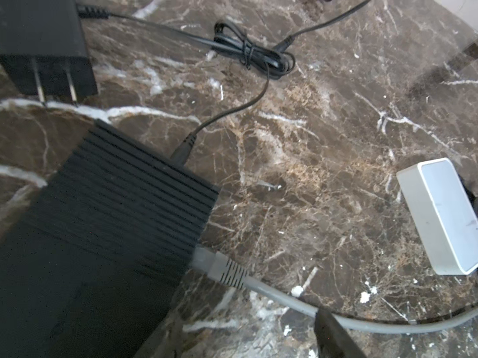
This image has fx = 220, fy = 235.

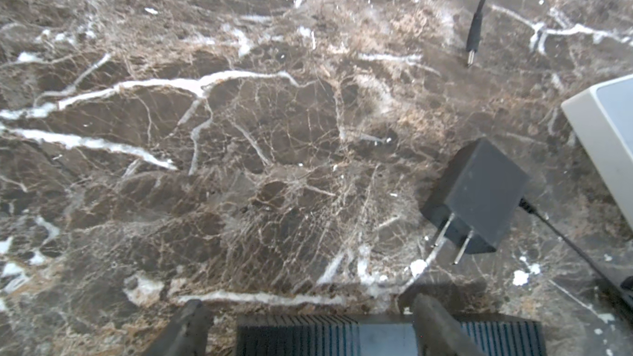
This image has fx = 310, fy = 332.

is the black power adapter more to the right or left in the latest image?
Right
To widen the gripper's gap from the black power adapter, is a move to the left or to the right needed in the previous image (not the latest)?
Right
